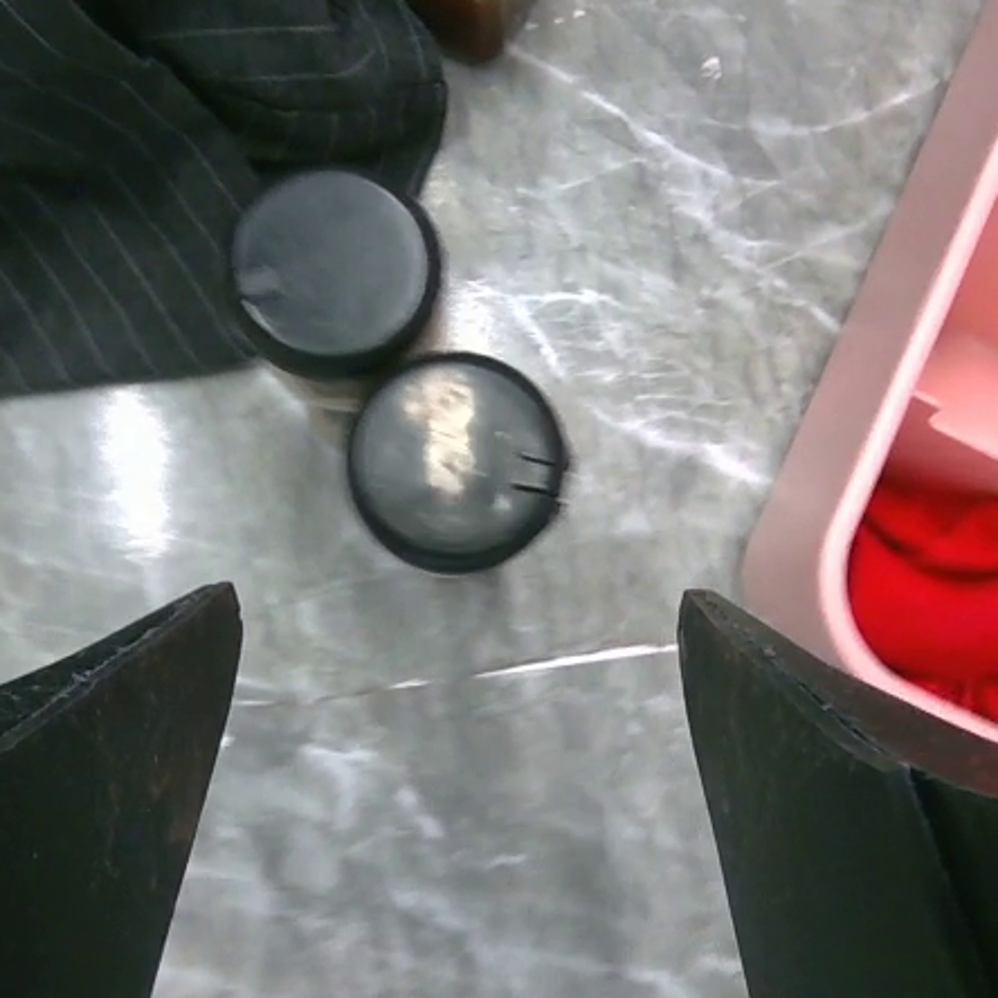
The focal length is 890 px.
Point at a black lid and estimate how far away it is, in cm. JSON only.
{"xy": [455, 446], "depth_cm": 15.7}
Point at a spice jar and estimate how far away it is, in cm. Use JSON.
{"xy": [475, 7], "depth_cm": 25.4}
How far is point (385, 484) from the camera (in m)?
0.156
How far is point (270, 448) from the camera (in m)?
0.262
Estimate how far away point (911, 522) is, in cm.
21.7
